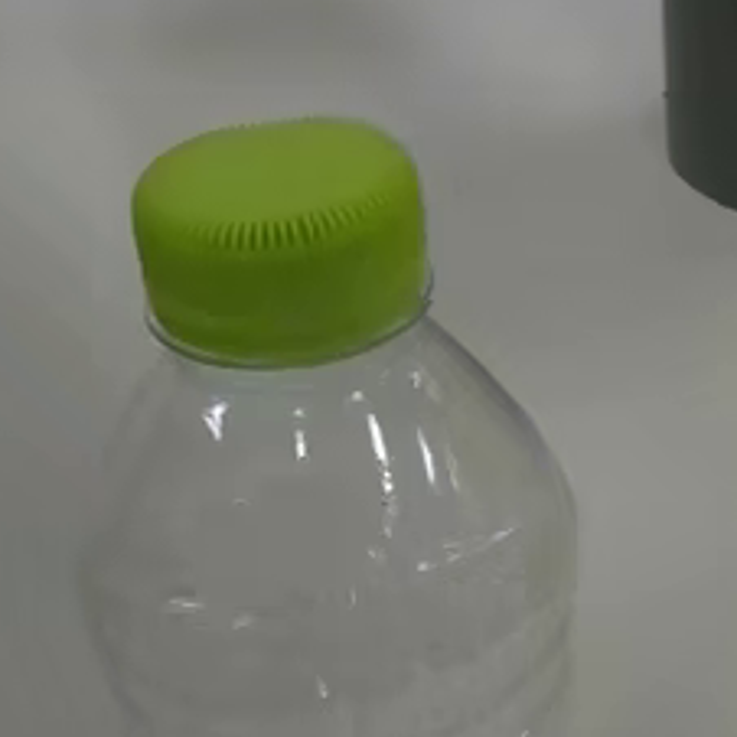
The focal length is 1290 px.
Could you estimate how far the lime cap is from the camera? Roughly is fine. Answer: 0.12 metres.
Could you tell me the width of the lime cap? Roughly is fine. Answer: 0.03 metres.
